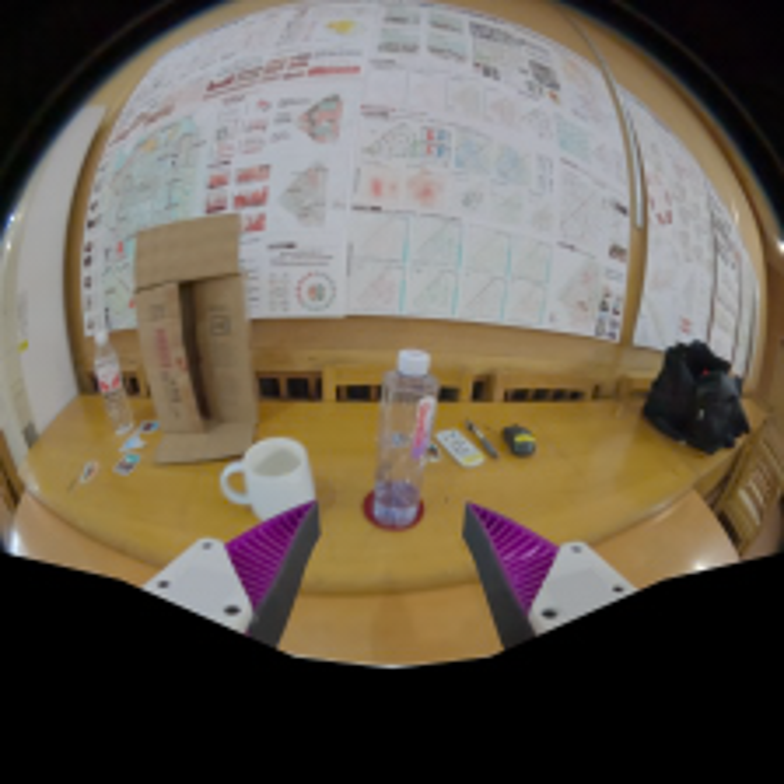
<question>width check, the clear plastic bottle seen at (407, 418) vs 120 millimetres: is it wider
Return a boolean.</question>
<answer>false</answer>
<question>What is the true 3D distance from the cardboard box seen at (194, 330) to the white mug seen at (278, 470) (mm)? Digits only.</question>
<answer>321</answer>
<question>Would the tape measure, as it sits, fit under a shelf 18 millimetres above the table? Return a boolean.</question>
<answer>false</answer>
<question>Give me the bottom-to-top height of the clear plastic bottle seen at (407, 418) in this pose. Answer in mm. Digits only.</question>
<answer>235</answer>
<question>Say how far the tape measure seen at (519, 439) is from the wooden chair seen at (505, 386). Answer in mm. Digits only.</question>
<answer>242</answer>
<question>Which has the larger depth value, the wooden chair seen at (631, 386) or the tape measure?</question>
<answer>wooden chair</answer>
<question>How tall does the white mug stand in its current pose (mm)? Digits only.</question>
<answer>96</answer>
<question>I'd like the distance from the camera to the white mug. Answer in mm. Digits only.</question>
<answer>386</answer>
